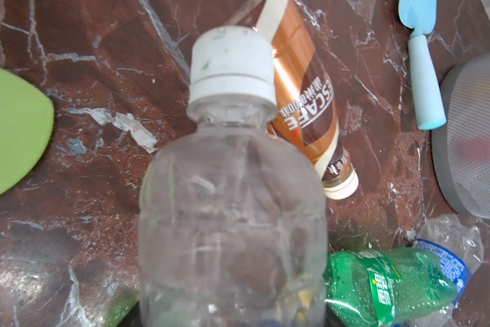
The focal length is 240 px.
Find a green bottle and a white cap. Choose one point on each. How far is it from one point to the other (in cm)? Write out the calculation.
Green bottle: at (386, 288), depth ≈ 19.2 cm
White cap: at (232, 53), depth ≈ 7.4 cm
Difference across the image ≈ 17.5 cm
Depth difference = 19.2 - 7.4 = 11.8 cm
Straight-line distance = √(difference across the image² + depth difference²) = √(17.5² + 11.8²) = 21.1 cm
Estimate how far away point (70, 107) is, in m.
0.15
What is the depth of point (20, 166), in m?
0.13
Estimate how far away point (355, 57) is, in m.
0.25
